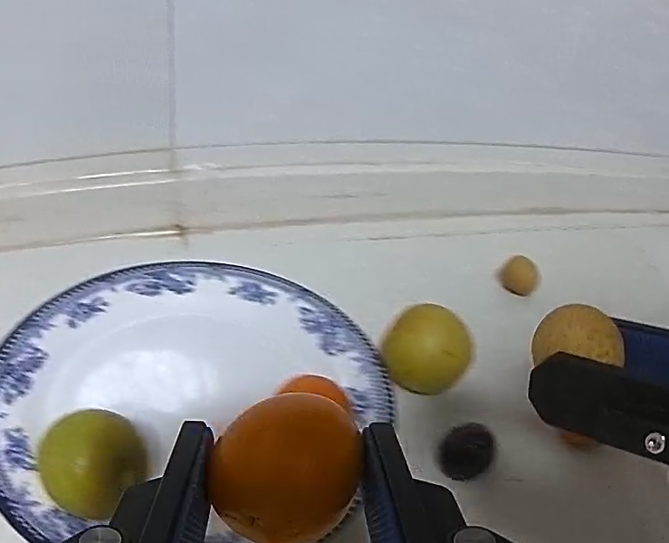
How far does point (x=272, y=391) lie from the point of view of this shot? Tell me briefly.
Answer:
Roughly 28.8 cm from the viewpoint.
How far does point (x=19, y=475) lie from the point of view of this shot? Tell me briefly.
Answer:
Roughly 21.2 cm from the viewpoint.
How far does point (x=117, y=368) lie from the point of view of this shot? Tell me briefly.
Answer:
Roughly 28.5 cm from the viewpoint.
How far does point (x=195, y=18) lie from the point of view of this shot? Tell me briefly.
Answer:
Roughly 33.5 cm from the viewpoint.
